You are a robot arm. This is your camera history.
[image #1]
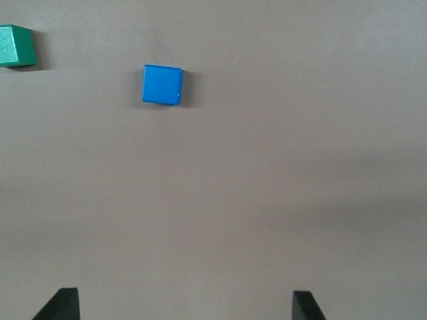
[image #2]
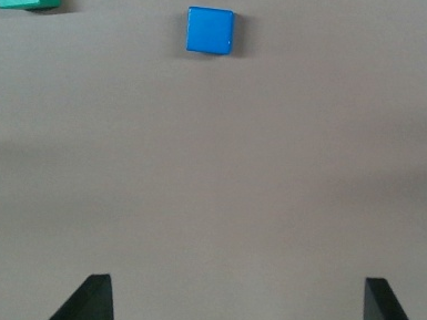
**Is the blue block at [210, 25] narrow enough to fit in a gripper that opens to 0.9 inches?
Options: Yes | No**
No

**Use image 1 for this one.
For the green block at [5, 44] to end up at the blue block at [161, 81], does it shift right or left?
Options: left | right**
right

